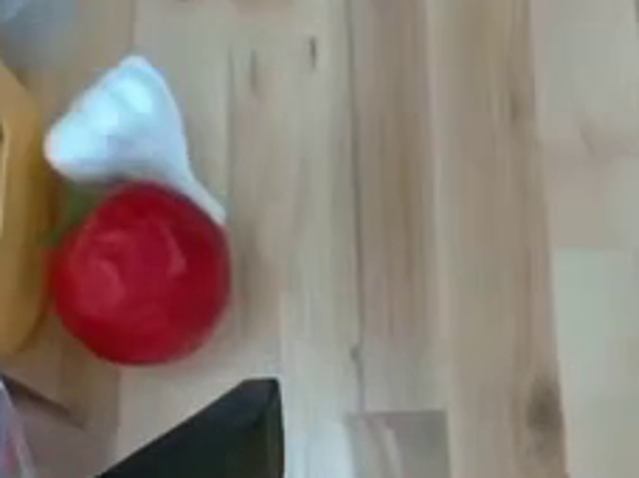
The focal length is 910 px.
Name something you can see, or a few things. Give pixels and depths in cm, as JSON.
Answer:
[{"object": "red tomato", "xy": [139, 274], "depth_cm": 32.2}]

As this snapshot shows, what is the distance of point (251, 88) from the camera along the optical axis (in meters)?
0.40

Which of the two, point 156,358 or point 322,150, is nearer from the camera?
point 156,358

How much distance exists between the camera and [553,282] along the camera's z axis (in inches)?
13.90

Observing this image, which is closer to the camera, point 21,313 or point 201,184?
point 21,313

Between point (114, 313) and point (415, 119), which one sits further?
point (415, 119)

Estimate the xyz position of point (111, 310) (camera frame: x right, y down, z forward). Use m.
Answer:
(-0.072, 0.025, 0.323)

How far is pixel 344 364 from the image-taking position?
1.182ft

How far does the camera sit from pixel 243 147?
1.294 feet

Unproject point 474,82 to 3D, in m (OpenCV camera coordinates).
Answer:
(0.066, -0.065, 0.382)

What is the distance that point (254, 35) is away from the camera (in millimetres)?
408

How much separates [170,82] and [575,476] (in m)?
0.24

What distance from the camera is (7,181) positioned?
1.133 feet

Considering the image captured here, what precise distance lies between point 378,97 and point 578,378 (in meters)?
0.14

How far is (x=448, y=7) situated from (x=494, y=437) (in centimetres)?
18.4

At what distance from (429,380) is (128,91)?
0.16 m

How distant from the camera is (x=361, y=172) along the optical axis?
38.1 centimetres

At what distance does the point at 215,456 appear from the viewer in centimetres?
8.4
